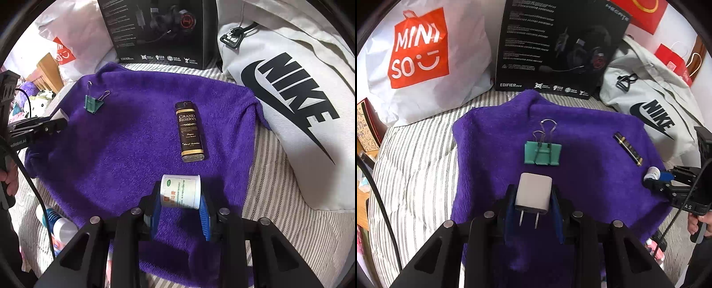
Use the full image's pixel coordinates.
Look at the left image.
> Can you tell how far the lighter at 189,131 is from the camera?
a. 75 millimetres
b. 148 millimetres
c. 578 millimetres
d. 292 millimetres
b
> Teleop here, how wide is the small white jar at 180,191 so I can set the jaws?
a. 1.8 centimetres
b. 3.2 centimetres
b
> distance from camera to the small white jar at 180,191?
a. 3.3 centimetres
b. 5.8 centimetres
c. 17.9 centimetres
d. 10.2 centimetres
d
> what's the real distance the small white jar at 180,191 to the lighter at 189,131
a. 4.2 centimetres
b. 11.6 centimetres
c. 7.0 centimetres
c
